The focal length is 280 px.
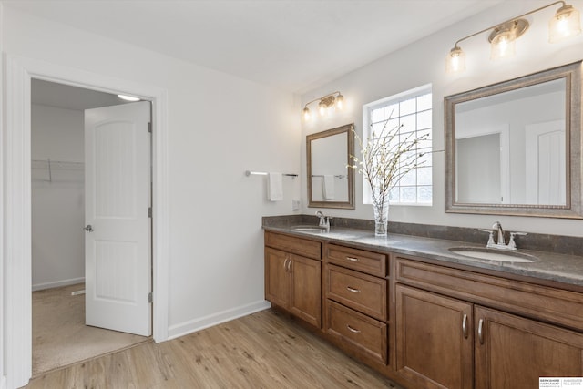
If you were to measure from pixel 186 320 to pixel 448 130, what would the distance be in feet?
8.86

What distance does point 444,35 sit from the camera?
204 centimetres

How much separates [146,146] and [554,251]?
9.79 ft

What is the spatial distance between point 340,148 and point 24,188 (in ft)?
8.32

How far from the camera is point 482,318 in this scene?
135 cm

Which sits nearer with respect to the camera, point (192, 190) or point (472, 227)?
point (472, 227)

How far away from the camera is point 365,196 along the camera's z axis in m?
2.64

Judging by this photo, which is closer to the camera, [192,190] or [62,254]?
[192,190]

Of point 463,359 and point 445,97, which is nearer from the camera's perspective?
point 463,359

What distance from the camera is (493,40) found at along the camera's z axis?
1.74 m

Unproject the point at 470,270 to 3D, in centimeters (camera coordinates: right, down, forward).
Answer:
(90, 38, 139)

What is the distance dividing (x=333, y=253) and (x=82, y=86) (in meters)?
2.29

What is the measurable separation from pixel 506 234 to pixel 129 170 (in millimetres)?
2930

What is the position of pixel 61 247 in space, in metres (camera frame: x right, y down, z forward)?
(-3.10, 0.71, 3.72)

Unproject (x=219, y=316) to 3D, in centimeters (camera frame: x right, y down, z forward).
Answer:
(-70, 120, 272)

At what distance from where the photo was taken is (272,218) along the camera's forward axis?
3111mm

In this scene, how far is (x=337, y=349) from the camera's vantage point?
2229 millimetres

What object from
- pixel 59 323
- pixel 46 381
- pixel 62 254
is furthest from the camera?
pixel 62 254

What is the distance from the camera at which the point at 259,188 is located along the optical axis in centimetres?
303

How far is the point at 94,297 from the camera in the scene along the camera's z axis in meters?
2.59

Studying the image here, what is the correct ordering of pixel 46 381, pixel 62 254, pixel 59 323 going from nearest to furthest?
1. pixel 46 381
2. pixel 59 323
3. pixel 62 254

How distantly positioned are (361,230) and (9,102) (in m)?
2.75

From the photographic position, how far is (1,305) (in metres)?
1.73
